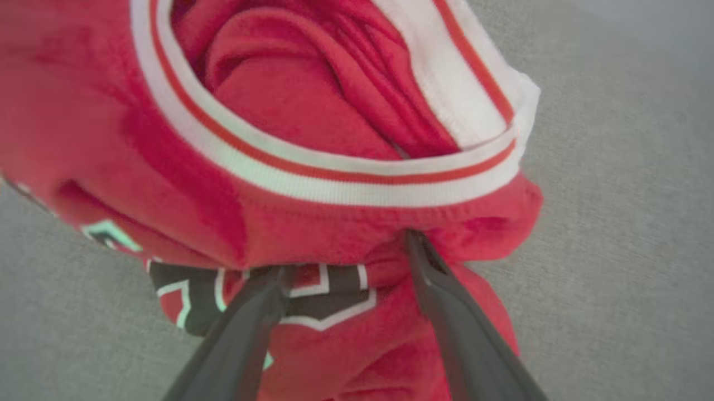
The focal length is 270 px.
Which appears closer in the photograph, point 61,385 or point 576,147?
point 61,385

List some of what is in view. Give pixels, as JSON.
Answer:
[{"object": "crumpled red jersey shirt", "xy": [268, 223]}]

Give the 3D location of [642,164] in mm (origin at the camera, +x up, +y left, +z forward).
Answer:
(34, -202, 184)

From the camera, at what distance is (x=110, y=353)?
0.434 feet

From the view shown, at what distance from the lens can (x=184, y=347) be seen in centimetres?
13.6

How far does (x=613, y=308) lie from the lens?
0.543ft

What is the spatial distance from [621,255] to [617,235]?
0.045ft

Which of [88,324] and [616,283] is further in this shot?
[616,283]

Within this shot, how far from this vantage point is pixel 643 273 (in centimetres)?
17.2

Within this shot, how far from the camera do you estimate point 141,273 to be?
0.14 m

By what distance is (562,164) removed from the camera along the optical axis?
0.18m

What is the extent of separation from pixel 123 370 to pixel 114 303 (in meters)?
0.03

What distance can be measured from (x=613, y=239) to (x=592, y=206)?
2.5cm

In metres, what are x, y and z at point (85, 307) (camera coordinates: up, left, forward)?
(-0.049, 0.141, 0.135)

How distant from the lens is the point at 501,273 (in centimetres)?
15.8

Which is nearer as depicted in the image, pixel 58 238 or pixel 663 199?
pixel 58 238

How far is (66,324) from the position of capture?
13.3cm

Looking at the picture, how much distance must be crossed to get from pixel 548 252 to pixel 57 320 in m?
0.28
